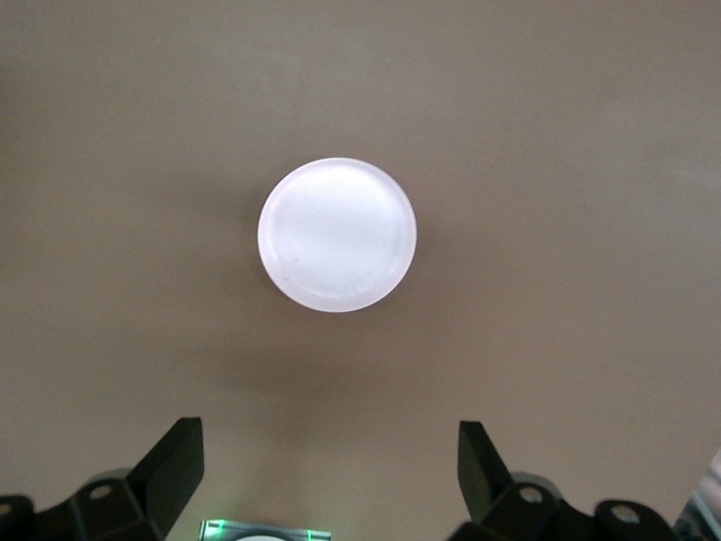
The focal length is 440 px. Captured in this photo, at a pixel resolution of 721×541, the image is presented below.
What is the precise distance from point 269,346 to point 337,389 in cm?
11.0

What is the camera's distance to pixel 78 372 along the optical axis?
1.811 ft

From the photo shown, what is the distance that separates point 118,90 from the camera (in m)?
0.465

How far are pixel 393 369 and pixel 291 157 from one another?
12.01 inches

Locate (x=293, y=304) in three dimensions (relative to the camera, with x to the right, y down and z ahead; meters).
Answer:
(-0.088, 0.041, 0.553)

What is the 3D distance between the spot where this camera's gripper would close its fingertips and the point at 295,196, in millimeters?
383

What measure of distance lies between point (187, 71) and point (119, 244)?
0.213 m

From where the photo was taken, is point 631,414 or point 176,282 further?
point 631,414

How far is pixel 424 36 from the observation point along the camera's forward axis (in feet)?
1.568

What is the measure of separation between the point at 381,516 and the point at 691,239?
593 mm

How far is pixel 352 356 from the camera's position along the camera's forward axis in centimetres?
58.1

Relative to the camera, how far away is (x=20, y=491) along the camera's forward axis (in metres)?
0.592

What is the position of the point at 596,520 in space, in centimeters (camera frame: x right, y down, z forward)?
(5.3, 5.6, 9.8)

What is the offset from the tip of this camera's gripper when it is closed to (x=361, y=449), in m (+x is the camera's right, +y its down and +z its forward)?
(0.008, 0.193, 0.458)

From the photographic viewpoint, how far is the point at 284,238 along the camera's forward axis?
525 millimetres

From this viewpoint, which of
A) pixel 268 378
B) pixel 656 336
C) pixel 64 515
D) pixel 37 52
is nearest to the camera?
pixel 64 515

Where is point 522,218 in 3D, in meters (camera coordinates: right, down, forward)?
(0.200, -0.068, 0.549)

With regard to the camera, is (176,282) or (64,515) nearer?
(64,515)

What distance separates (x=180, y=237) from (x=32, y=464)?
1.262 feet

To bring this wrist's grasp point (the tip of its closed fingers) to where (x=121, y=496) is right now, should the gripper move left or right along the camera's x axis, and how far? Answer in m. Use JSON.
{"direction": "left", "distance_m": 0.049}

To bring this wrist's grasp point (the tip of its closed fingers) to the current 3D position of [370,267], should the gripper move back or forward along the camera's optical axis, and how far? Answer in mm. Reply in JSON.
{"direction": "forward", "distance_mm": 382}

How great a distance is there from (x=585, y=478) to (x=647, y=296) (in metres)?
0.303

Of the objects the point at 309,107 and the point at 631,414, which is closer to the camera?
the point at 309,107

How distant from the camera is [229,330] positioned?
0.555 metres

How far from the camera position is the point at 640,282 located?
59.0 centimetres

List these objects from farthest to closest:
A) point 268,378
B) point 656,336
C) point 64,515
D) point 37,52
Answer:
point 656,336, point 268,378, point 37,52, point 64,515

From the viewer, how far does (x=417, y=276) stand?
0.558m
